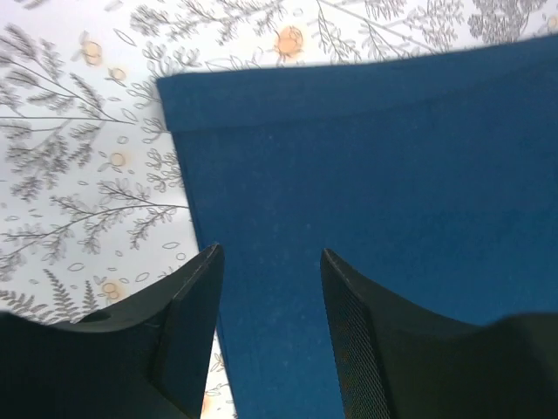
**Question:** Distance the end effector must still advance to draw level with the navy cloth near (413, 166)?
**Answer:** 124 mm

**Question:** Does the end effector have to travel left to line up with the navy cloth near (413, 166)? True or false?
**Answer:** false

